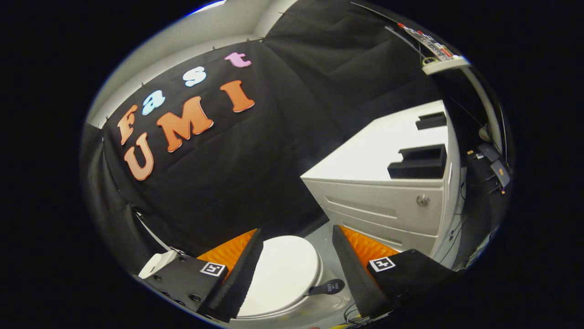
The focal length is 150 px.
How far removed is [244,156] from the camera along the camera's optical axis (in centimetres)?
95.7

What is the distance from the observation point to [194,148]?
0.83 metres

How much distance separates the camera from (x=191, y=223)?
876mm

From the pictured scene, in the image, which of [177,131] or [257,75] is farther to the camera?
[257,75]

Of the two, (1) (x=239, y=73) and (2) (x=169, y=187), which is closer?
(2) (x=169, y=187)

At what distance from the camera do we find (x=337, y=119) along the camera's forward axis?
1016 mm

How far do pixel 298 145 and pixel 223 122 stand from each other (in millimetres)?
569

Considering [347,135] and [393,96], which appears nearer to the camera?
[393,96]

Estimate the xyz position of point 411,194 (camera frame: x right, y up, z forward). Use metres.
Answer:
(0.166, -0.040, 0.167)

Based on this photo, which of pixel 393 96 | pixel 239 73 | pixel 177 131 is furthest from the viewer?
pixel 239 73

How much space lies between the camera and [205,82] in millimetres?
815

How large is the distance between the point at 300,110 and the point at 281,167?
51.1 cm

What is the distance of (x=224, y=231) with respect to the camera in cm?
97.2

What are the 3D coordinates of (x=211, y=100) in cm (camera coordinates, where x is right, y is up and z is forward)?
(-61.9, 58.0, 84.4)

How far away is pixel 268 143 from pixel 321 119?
17.42 inches

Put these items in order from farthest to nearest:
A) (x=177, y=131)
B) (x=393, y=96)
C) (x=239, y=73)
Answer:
(x=239, y=73)
(x=177, y=131)
(x=393, y=96)

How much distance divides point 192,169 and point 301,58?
1.23 m

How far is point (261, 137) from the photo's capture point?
98.7cm

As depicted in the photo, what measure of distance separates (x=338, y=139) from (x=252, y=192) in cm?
77.8

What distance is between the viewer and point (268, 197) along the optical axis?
3.456 feet

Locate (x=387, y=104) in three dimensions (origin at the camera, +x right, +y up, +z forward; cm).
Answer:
(52.1, 43.3, 66.6)

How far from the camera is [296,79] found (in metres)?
0.97

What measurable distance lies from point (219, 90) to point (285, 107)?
1.787 ft
